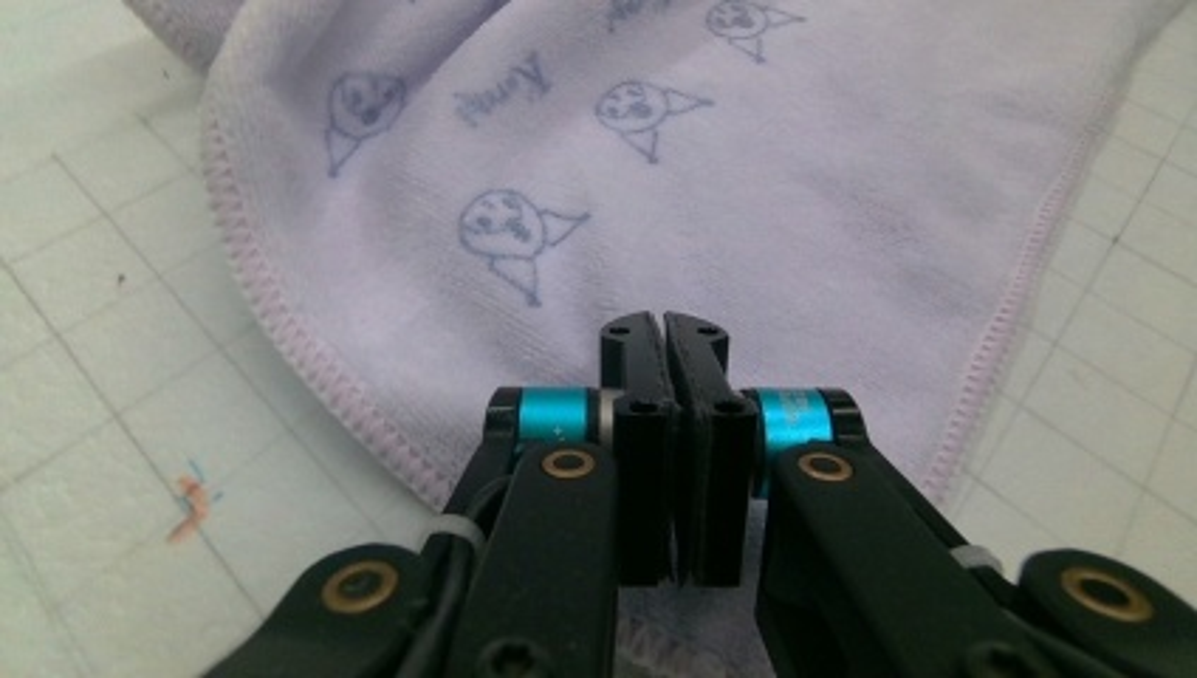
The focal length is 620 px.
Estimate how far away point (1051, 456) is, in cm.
11.2
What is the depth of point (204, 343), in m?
0.116
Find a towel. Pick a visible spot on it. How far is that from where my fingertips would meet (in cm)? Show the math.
Where the fingertips would meet: at (651, 379), depth: about 11.4 cm
Towel: at (512, 170), depth: about 12.6 cm
Ahead = object depth - fingertip depth = 12.6 - 11.4 = 1.2 cm
Right of the fingertips: about -2.7 cm
Down from the fingertips: about -4.2 cm
Distance = sqrt(ahead^2 + right^2 + down^2) = sqrt(1.2^2 + (-2.7)^2 + (-4.2)^2) = 5.1 cm
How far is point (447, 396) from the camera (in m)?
0.094
